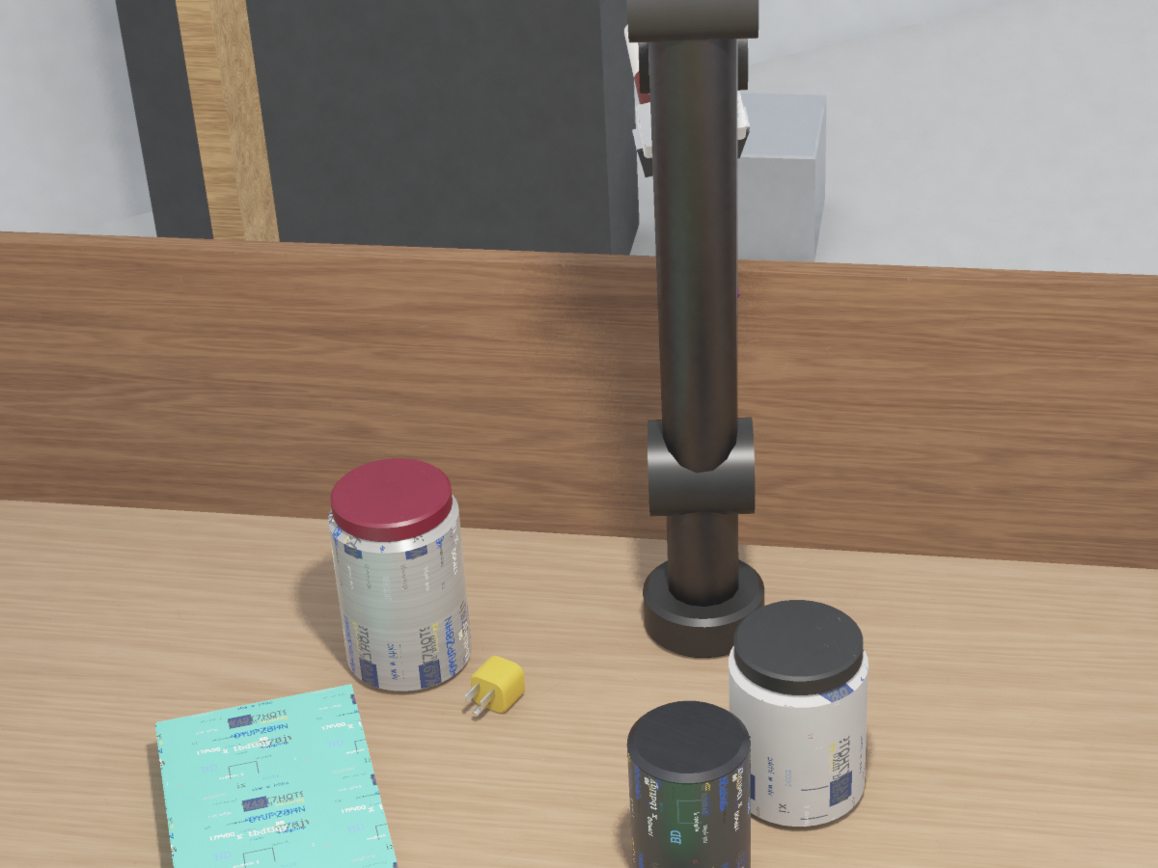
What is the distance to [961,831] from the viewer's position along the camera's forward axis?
4.485 feet

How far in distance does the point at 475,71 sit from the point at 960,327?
6.130ft

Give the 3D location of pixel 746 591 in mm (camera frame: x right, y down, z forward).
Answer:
(119, 112, 1530)

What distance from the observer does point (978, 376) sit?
171.5 centimetres

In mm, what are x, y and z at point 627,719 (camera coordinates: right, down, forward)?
(33, 196, 1473)

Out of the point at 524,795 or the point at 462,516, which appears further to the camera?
the point at 462,516

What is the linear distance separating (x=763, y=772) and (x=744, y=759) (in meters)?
0.080

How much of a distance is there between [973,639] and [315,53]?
219.7cm

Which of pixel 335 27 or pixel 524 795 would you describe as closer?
pixel 524 795

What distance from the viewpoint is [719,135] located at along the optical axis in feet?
4.093

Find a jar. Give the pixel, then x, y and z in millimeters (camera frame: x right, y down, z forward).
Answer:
[801,710], at (136, 170, 1317)

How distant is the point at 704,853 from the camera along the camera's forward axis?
1.294 m

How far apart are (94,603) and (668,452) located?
0.469 metres

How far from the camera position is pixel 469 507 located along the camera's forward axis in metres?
1.873

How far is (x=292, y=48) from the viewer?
346.5 cm

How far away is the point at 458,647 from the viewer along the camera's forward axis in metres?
1.507

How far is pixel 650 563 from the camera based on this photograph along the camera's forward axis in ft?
5.321
